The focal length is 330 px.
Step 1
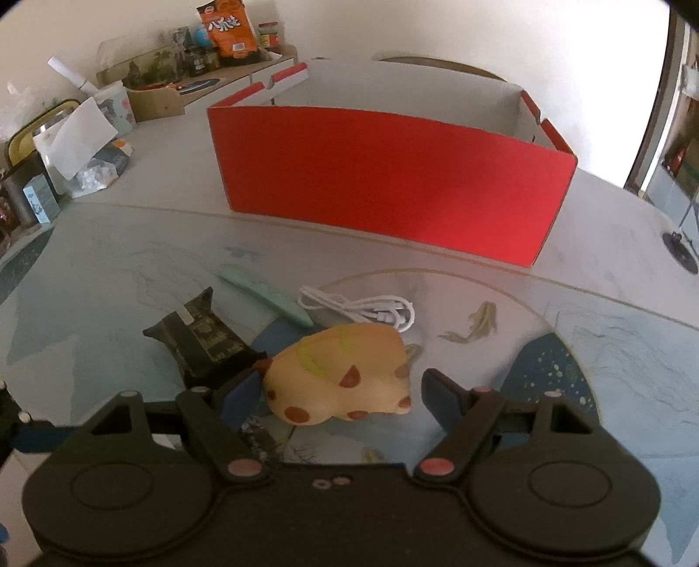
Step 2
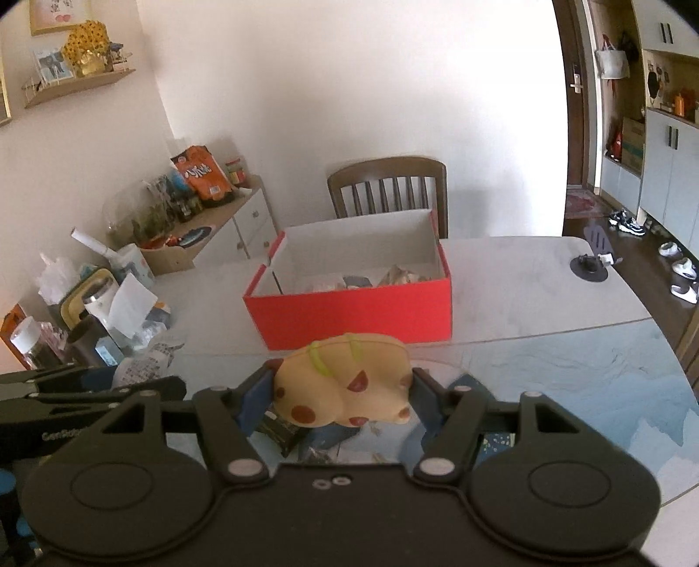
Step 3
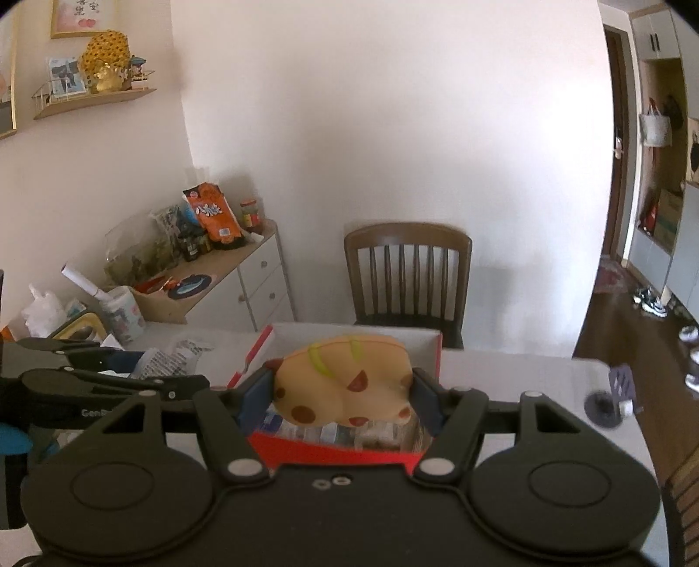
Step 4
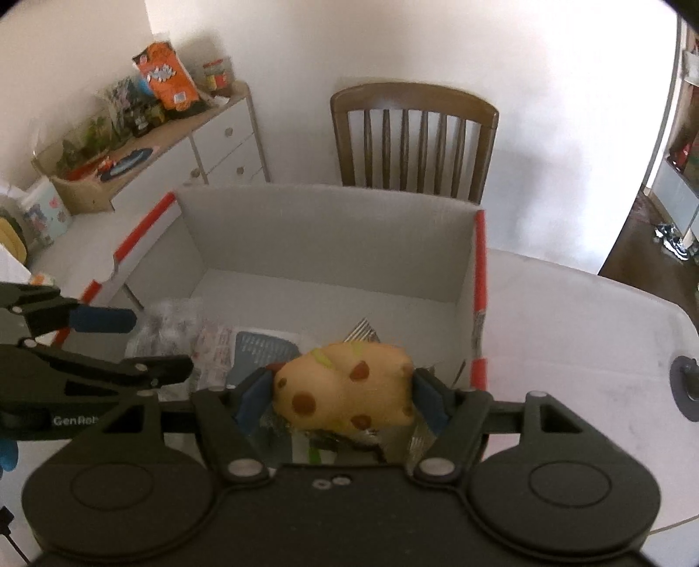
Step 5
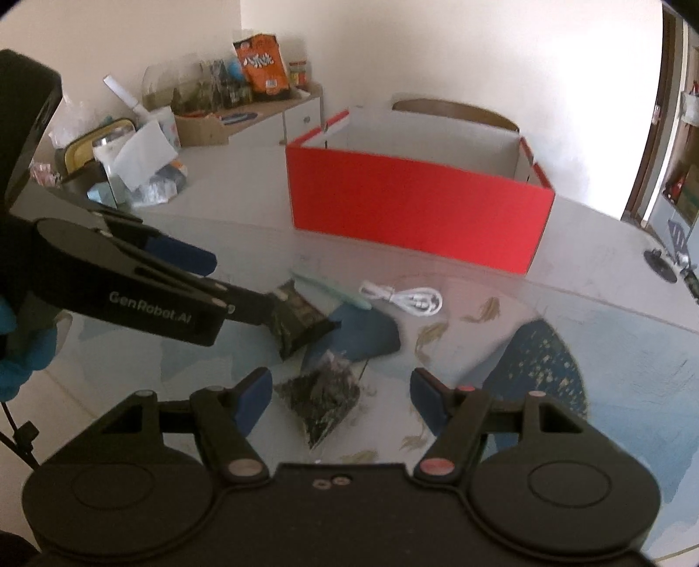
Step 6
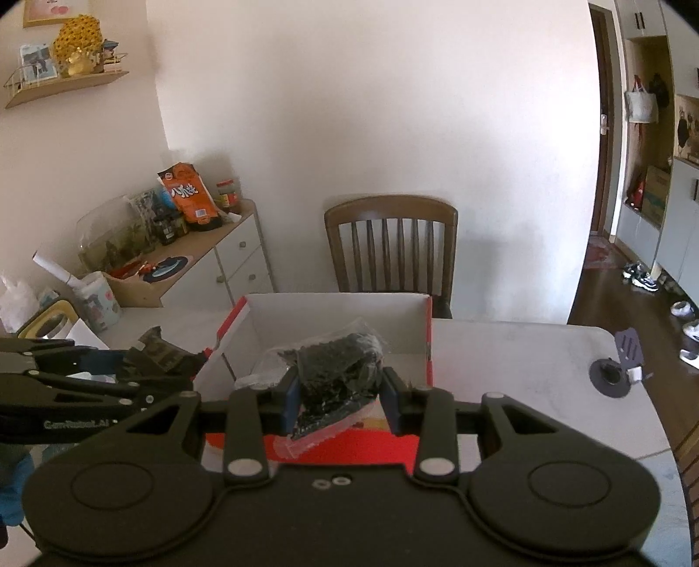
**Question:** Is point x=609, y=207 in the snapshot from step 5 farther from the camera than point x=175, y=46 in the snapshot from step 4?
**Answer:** Yes

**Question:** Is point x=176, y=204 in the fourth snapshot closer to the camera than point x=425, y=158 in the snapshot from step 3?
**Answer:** Yes

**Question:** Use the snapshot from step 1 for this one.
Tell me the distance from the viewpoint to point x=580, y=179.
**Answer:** ~34.9 centimetres

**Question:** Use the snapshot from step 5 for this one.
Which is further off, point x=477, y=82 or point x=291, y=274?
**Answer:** Point x=477, y=82

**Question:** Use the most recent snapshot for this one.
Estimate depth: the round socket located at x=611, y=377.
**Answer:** ~35.2 centimetres

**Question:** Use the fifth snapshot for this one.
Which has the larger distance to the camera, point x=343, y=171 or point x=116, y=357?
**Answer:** Point x=343, y=171

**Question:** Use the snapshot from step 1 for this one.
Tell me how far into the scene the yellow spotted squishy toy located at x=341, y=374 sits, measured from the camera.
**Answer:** ~13.9 centimetres

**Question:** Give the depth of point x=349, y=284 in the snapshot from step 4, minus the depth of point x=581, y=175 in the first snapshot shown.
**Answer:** -5.6 centimetres

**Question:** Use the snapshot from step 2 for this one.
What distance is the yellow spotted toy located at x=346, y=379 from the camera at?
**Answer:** ~12.6 centimetres

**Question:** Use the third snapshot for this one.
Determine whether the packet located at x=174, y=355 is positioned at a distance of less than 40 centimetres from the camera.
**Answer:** Yes

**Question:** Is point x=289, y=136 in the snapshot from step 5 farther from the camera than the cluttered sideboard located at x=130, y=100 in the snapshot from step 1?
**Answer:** Yes

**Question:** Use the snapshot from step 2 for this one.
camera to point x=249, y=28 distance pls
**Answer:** ~84.7 centimetres

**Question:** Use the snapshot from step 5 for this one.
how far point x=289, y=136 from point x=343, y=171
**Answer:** ~76.6 centimetres

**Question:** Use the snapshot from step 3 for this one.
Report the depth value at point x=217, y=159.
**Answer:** ~113.3 centimetres

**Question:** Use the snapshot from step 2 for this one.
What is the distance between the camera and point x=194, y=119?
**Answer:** ~109.4 centimetres

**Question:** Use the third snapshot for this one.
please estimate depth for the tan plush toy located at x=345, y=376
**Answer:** ~12.5 centimetres

